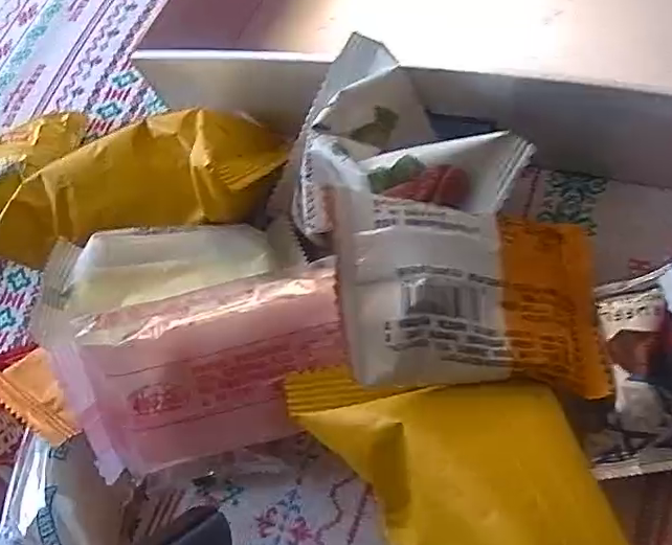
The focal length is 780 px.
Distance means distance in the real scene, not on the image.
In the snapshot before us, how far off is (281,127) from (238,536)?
0.14m

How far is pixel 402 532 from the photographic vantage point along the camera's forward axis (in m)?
0.17

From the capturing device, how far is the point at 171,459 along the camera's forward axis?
193 mm

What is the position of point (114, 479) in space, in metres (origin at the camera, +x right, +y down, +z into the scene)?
(-0.060, 0.054, 0.197)

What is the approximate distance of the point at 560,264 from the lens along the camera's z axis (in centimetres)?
20.0

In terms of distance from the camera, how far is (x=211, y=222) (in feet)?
0.83

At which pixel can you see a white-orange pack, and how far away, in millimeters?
(461,303), 176 millimeters

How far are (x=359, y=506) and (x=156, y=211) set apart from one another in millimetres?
117

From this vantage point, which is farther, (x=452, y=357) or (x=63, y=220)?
(x=63, y=220)

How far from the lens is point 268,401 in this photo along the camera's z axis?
192 mm

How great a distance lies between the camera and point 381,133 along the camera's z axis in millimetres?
226

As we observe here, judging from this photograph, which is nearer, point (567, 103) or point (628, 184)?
point (567, 103)

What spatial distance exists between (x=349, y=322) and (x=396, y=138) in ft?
0.25

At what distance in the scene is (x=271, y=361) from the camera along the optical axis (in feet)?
0.62

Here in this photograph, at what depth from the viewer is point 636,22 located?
0.27 meters

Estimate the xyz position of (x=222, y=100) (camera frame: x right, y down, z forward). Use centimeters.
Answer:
(-4.3, -6.3, 28.3)

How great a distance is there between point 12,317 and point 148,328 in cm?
15.3

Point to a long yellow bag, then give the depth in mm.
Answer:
[513, 544], 147 mm

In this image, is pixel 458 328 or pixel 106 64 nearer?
pixel 458 328
